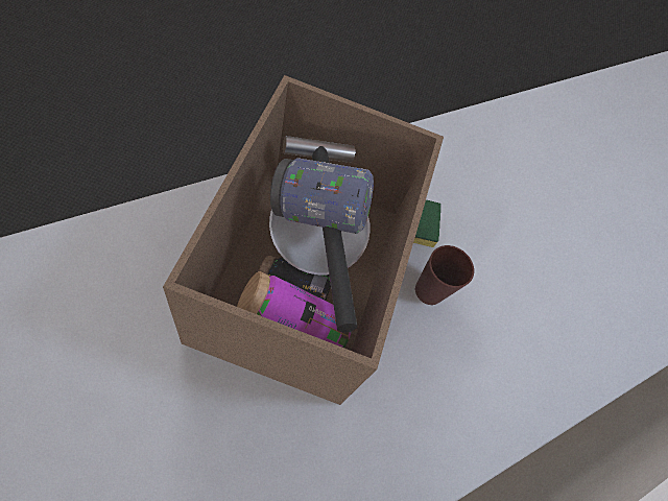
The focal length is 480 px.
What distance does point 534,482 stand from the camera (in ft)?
3.081

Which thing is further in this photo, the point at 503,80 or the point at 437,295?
the point at 503,80

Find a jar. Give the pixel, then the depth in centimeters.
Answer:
(321, 194), 62.3 centimeters

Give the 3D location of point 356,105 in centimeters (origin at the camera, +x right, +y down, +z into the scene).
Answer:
(3.4, -21.9, 73.1)

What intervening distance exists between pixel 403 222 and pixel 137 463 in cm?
50.7

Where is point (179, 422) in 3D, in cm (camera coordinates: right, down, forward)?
(-22.0, 24.4, 68.6)

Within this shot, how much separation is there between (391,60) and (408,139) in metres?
1.706

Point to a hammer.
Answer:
(330, 232)

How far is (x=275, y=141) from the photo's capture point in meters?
0.802

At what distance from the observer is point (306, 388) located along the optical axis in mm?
720

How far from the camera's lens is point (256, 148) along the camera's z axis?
2.270 ft

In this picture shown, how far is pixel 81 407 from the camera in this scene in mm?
672

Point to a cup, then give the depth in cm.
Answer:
(448, 270), 83.0 cm

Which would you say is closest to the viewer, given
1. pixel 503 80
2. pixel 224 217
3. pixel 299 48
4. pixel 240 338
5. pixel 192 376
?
pixel 240 338

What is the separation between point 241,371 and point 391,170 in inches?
16.06

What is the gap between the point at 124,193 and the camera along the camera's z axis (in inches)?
67.00

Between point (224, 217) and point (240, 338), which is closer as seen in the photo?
point (240, 338)

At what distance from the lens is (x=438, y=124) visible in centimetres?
105.4

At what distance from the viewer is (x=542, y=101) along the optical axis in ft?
3.779

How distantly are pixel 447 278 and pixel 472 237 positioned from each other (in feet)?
0.441
